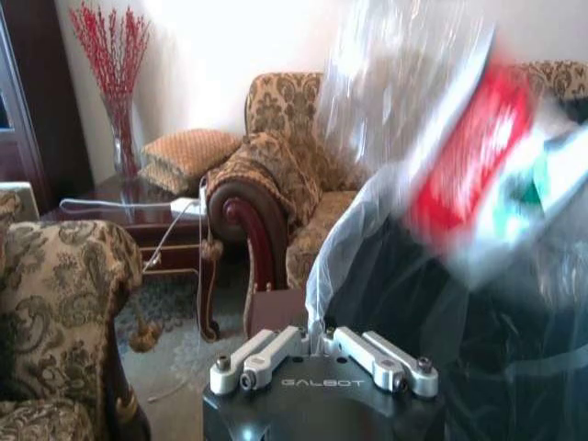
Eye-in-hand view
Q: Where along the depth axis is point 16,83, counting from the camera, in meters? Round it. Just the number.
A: 1.60
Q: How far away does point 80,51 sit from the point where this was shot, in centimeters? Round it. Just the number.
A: 196
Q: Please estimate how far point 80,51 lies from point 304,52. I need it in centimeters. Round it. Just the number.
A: 148
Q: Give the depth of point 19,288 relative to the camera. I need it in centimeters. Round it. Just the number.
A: 73
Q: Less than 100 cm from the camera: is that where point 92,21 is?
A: No.
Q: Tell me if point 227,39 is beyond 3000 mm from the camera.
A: No.
